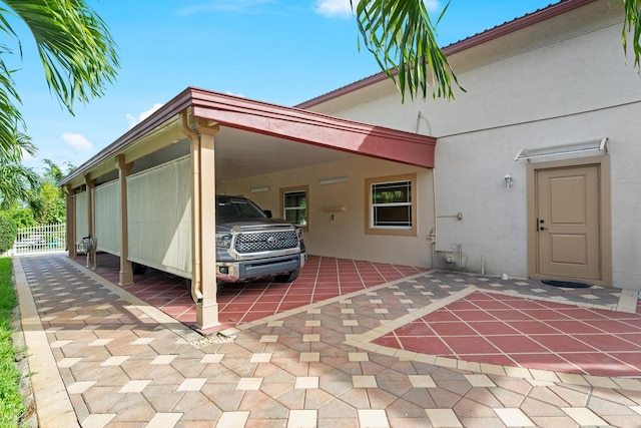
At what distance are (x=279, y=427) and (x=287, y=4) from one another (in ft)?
18.8

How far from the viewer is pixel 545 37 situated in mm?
5656

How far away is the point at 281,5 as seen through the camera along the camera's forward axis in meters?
5.05

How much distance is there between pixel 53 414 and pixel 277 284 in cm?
384

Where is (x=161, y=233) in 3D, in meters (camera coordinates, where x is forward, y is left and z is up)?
(4.71, 2.45, -0.29)

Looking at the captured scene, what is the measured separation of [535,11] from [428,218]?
426 cm

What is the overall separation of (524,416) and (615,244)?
4775mm

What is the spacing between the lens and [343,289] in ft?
17.7

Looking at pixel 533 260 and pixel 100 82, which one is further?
pixel 533 260

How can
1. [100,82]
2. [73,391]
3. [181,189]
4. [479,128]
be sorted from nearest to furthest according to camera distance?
[73,391] < [100,82] < [181,189] < [479,128]

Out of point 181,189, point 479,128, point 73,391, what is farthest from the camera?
point 479,128

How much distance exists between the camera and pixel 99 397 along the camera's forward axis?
226 cm

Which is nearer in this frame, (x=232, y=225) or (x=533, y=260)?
(x=232, y=225)

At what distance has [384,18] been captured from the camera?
2.10m

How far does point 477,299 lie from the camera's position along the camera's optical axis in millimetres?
4664

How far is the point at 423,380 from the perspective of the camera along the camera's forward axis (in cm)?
242

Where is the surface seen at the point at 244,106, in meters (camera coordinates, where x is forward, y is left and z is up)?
(3.69, 0.91, 1.30)

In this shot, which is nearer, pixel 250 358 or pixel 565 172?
pixel 250 358

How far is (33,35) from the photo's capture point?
2441 millimetres

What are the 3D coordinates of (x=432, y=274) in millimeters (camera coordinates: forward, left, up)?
(6516, -2386, -1284)

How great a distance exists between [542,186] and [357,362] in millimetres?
5219

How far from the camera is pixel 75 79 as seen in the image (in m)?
2.72

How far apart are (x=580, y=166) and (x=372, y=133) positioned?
371 centimetres
